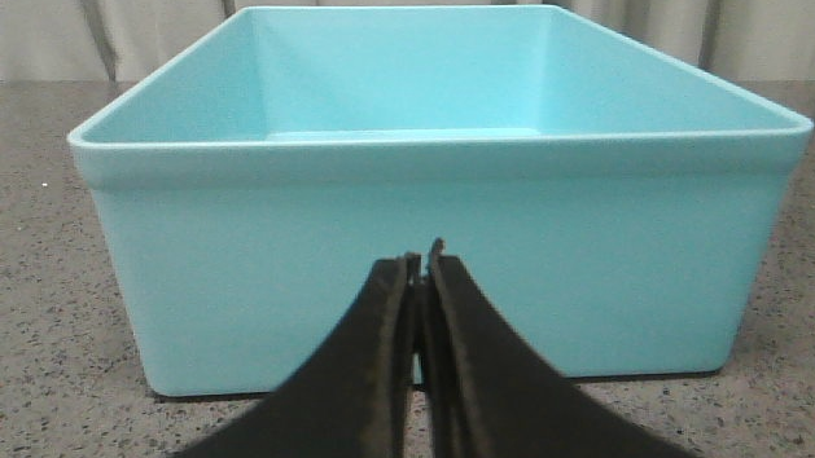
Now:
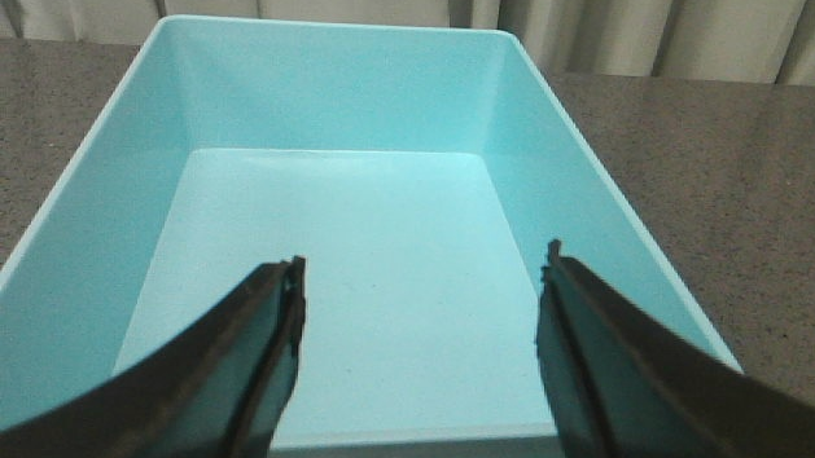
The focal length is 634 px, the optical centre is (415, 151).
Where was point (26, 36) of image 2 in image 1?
[118, 79]
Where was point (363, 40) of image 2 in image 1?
[420, 20]
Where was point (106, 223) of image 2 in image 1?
[206, 129]
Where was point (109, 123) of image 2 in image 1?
[208, 51]
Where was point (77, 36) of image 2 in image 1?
hidden
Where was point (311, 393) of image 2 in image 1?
hidden
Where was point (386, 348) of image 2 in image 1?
hidden
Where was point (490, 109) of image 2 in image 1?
[542, 80]
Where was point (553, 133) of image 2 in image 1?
[605, 55]
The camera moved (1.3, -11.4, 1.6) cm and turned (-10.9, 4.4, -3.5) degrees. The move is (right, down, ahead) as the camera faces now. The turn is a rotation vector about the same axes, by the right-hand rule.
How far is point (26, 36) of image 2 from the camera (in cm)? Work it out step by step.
In image 1: (118, 79)
Lens distortion: small
Corrected for the turn = (118, 79) rotated by (10.9, -4.4, 3.5) degrees = (50, -75)
Shift in y = -75 - 36 = -111 px
Pixels from centre = -75 - 151 = -226 px
Depth = (focal length × move down - pixels from centre × move ahead) / shift = (634 × (-11.4) - (-226) × 1.6) / (-111) = (-7227.6 - (-361.6)) / (-111) = -6866 / (-111) = 61.9 cm
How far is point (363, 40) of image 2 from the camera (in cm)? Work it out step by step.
In image 1: (420, 20)
Lens distortion: small
Corrected for the turn = (420, 20) rotated by (10.9, -4.4, 3.5) degrees = (382, -114)
Shift in y = -114 - 40 = -154 px
Pixels from centre = -114 - 151 = -265 px
Depth = (focal length × move down - pixels from centre × move ahead) / shift = (634 × (-11.4) - (-265) × 1.6) / (-154) = (-7227.6 - (-424)) / (-154) = -6803.6 / (-154) = 44.2 cm
